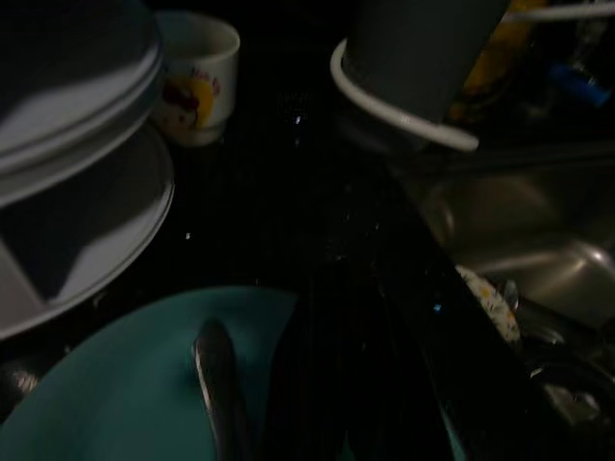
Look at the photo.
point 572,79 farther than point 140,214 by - 25 cm
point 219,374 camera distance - 20 cm
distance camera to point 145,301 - 23 cm
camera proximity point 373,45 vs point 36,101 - point 36,101
